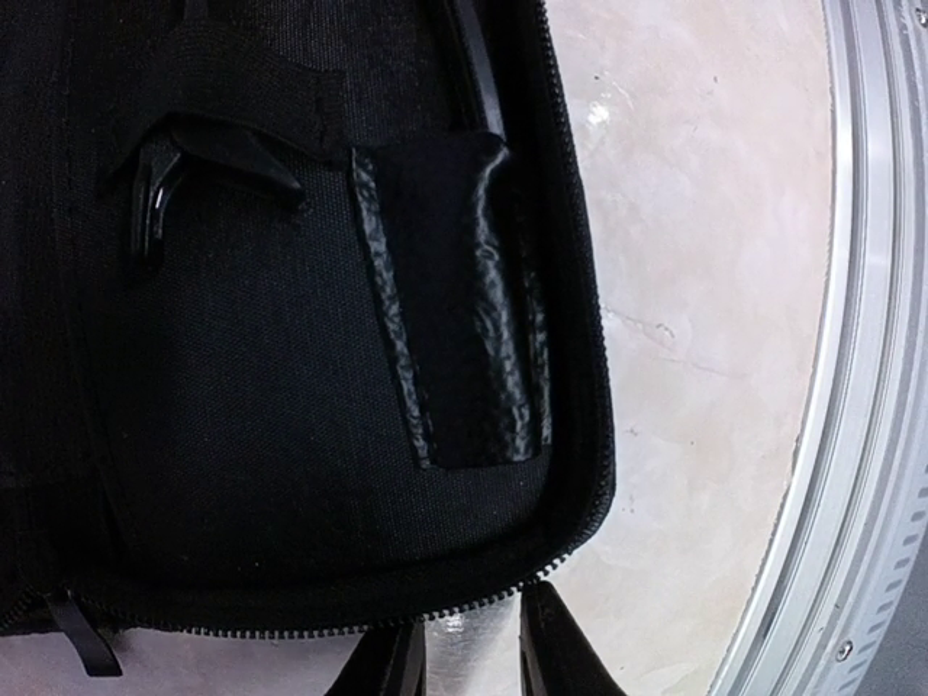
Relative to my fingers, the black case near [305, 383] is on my left.
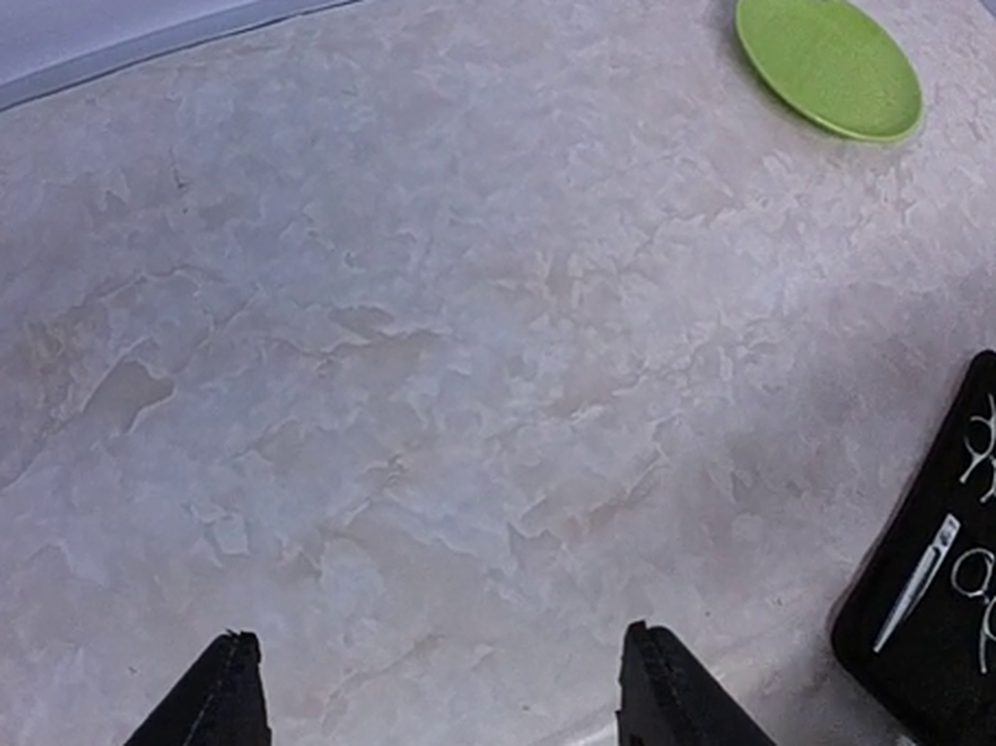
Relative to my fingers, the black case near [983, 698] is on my right.
